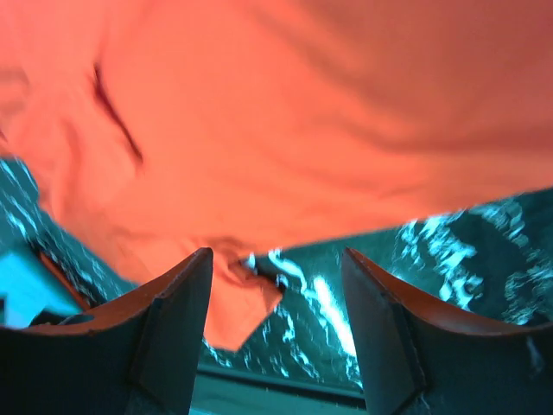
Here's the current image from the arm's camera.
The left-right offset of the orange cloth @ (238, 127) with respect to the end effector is 3 centimeters to the left.
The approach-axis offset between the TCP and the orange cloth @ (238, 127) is 12 centimeters.
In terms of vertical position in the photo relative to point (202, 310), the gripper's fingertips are further up.
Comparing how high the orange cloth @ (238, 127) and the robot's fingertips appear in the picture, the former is higher.
